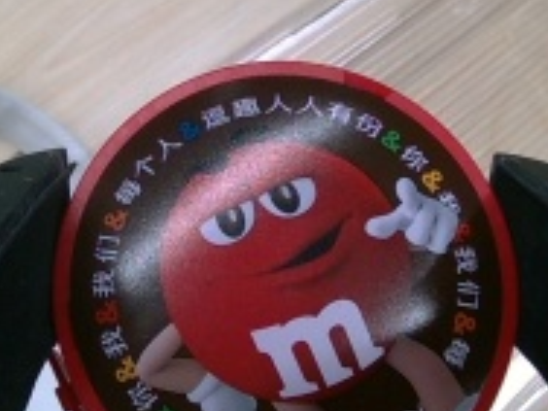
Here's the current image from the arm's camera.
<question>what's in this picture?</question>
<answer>a round red-rimmed container with a cartoon red candy character on it sits between two black gripper fingers, above a light wood-look surface.</answer>
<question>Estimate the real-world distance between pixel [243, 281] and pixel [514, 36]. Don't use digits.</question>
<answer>twelve inches</answer>
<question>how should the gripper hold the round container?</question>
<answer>by its sides, with a gentle, even squeeze</answer>
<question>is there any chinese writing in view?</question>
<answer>yes, there is</answer>
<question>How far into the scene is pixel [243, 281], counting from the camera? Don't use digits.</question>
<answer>three inches</answer>
